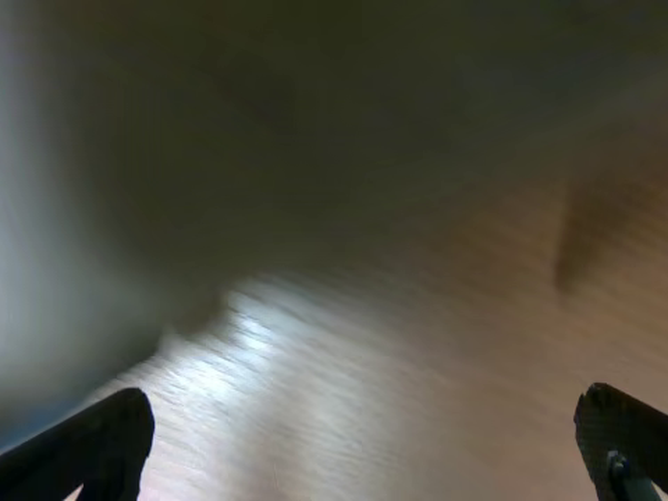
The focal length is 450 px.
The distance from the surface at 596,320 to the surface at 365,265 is 6.4 centimeters.
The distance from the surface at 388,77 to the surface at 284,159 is 2.8 centimeters.
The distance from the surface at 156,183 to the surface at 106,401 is 4.6 centimeters.
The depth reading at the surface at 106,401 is 8.7 centimeters.
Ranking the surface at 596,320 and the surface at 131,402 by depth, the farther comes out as the surface at 596,320.
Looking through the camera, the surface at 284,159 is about 10.1 centimeters away.
